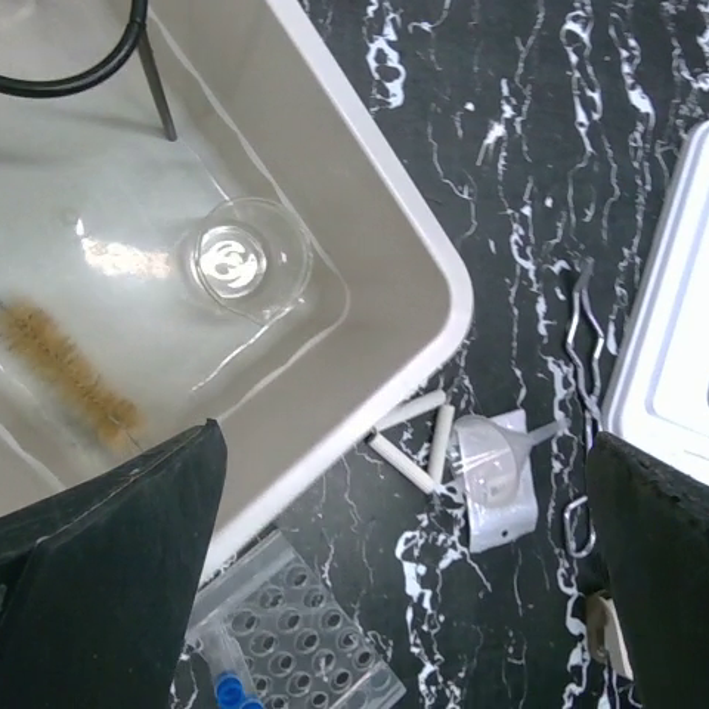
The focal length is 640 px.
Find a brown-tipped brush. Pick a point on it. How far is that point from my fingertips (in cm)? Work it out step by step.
Where the fingertips would meet: pixel (400, 437), depth ≈ 14.9 cm
Brown-tipped brush: pixel (37, 340), depth ≈ 32.5 cm
Forward = object depth - fingertip depth = 32.5 - 14.9 = 17.6 cm
Right of the fingertips ≈ -18.9 cm
Down from the fingertips ≈ -2.8 cm
Total distance = sqrt(forward^2 + right^2 + down^2) = sqrt(17.6^2 + (-18.9)^2 + (-2.8)^2) = 26.0 cm
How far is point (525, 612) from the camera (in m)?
0.494
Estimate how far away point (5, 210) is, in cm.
31.9
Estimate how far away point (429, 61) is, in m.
0.417
